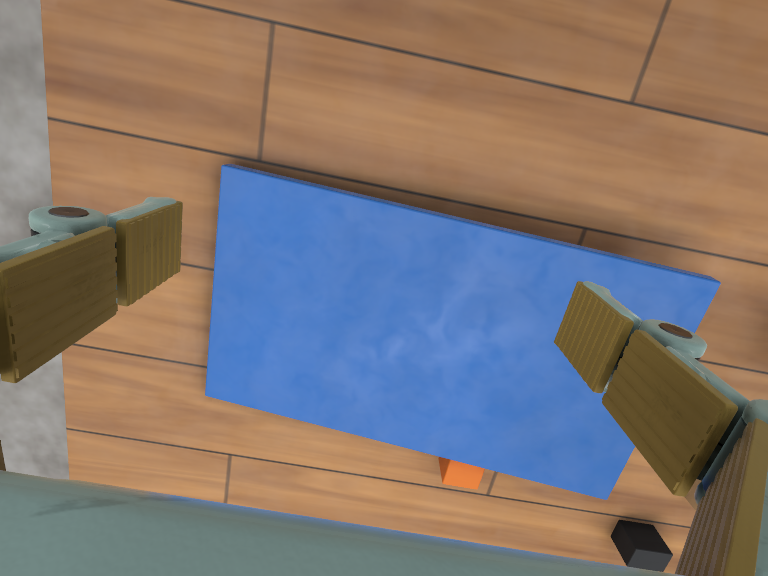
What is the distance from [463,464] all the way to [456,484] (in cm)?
3.0

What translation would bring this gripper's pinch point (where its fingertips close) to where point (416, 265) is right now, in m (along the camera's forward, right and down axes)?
(0.214, 0.033, -0.015)

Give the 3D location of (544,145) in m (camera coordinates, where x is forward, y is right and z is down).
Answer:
(0.421, 0.154, -0.136)

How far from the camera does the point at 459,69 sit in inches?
15.68

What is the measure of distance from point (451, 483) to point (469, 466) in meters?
0.031

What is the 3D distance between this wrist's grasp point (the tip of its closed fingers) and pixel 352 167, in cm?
25.5

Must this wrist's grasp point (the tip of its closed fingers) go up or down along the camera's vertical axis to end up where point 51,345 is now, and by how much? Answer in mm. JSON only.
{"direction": "down", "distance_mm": 22}

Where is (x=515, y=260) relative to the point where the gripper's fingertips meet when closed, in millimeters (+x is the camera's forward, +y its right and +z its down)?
(201, 122, -19)

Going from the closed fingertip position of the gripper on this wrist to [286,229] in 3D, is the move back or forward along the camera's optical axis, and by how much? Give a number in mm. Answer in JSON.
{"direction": "forward", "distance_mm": 218}

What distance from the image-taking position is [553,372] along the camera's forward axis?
0.434 metres

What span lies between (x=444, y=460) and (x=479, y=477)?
0.043m

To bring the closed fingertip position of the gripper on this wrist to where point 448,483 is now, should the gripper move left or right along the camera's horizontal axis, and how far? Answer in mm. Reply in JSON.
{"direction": "right", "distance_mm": 77}

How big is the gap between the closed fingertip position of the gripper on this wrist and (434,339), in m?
0.250

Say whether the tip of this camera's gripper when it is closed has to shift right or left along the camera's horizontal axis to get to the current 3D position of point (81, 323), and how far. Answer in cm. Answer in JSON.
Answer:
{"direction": "left", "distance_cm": 9.1}

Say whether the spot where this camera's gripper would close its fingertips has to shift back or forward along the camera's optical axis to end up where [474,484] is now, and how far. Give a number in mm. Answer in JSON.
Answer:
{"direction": "forward", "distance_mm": 310}

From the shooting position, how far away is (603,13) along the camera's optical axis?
0.383 meters

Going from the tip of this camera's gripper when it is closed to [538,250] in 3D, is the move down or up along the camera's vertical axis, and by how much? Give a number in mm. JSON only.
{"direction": "up", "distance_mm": 28}

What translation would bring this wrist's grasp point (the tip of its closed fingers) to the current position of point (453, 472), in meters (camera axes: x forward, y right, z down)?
(0.304, 0.082, 0.218)

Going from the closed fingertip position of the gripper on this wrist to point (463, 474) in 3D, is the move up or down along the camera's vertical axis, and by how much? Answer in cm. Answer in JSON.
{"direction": "down", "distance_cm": 22.0}

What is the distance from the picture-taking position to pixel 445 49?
1.288ft
